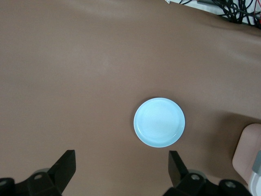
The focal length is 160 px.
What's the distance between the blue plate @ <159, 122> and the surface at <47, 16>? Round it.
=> 56 centimeters
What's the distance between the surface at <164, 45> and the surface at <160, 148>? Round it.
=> 38 centimeters
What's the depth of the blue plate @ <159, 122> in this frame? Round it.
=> 59 centimeters
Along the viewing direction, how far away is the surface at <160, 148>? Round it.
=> 61 centimeters
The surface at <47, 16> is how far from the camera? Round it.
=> 57 centimeters
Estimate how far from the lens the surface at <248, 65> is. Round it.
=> 56 centimeters
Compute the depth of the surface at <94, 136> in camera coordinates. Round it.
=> 61 centimeters
